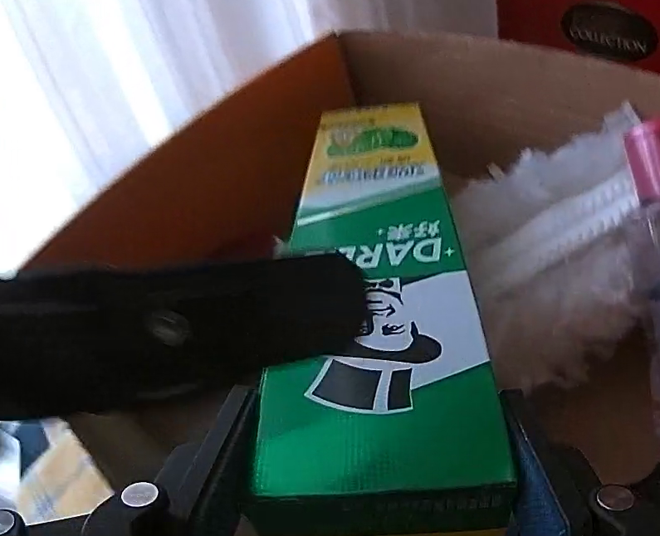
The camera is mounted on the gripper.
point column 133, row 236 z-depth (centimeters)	24.6
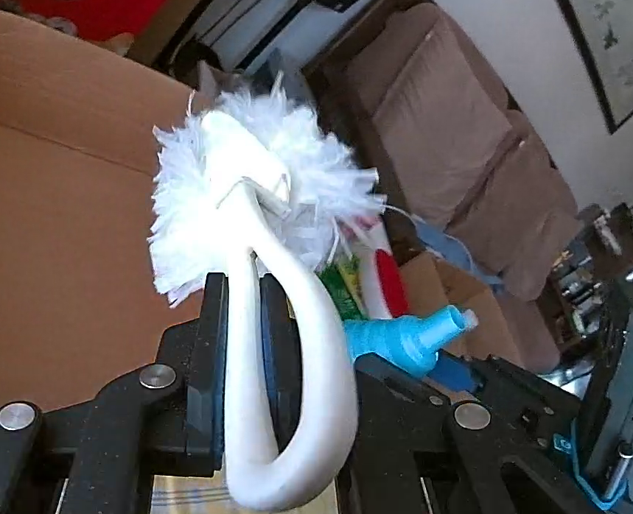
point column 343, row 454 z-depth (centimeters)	7.1
